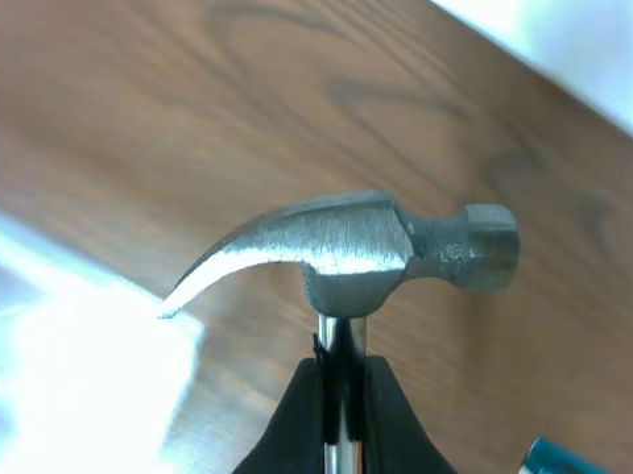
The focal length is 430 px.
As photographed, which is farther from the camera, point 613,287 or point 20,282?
point 613,287

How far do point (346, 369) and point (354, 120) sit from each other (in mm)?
275

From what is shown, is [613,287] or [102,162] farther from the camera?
[613,287]

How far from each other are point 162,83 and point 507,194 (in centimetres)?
28.1

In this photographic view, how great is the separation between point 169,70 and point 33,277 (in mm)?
180

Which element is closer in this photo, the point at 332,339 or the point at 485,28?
the point at 332,339

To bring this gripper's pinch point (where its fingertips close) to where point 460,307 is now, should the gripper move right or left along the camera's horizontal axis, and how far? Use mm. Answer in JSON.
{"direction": "right", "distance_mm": 110}

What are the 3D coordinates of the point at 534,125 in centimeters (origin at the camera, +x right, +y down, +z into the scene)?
(18.0, -9.2, 34.2)

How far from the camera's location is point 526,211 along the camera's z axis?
34.0 centimetres

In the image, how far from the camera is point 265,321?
0.325 meters

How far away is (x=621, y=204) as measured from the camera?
1.134 ft

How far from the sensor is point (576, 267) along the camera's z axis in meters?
0.342

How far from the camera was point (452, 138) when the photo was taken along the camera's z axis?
33.7 centimetres

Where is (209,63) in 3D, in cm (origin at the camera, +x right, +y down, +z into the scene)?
(-8.1, -13.1, 32.6)

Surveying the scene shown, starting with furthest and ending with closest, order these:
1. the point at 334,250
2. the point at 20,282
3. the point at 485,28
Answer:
1. the point at 485,28
2. the point at 20,282
3. the point at 334,250

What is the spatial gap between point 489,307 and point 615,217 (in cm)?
13.4

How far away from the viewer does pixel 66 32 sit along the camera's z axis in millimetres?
320

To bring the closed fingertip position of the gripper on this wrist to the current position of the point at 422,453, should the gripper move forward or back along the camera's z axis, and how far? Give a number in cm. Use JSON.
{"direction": "back", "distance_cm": 3.6}

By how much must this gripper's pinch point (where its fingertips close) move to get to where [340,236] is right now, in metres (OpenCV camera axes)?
(0.000, -0.035, -0.020)

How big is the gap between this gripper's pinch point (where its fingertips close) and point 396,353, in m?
0.249

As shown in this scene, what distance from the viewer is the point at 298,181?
0.329m

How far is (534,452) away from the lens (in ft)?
1.095

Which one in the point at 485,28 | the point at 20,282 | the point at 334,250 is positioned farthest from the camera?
the point at 485,28

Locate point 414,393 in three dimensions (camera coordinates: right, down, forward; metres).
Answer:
(0.077, 0.122, 0.330)

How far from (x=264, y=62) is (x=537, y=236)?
0.258 meters

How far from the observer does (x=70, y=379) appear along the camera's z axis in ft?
1.029

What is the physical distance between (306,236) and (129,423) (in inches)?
12.01
